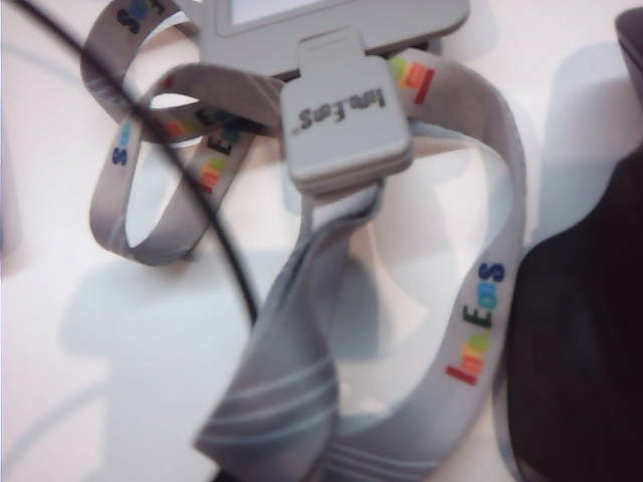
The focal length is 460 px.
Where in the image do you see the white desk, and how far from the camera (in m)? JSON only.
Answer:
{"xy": [121, 350], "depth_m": 0.119}

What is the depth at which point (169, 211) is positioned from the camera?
0.390 ft

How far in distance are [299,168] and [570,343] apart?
6.2 cm

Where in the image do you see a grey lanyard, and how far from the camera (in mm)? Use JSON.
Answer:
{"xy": [301, 332], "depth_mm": 85}

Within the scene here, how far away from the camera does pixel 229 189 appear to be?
0.13 metres

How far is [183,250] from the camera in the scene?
4.67 inches

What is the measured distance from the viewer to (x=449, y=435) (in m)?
0.09

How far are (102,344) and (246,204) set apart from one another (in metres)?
0.05

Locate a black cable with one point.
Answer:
(190, 180)

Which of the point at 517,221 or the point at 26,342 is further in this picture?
the point at 26,342

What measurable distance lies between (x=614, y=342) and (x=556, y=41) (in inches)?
2.99

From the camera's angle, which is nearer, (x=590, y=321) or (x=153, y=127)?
(x=590, y=321)

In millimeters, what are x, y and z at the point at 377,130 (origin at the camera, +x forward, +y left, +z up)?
(89, -10, 21)

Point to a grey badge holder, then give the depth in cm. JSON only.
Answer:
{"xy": [347, 121], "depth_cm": 9.1}

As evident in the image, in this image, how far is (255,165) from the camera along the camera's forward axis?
12.6cm

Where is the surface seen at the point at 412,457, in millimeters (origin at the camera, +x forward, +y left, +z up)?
(92, -17, -43)

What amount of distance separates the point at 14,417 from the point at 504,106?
0.14 m

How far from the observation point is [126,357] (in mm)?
118

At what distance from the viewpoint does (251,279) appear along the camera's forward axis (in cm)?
11.7

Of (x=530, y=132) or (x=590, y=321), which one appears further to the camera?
(x=530, y=132)

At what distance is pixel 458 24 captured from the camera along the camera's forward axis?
101mm
